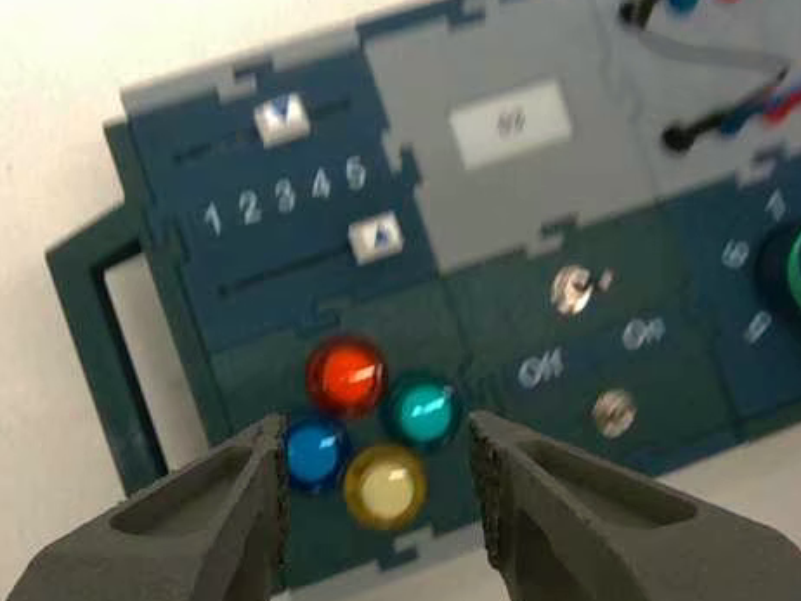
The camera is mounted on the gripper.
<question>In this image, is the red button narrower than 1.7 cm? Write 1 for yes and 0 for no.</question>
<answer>0</answer>
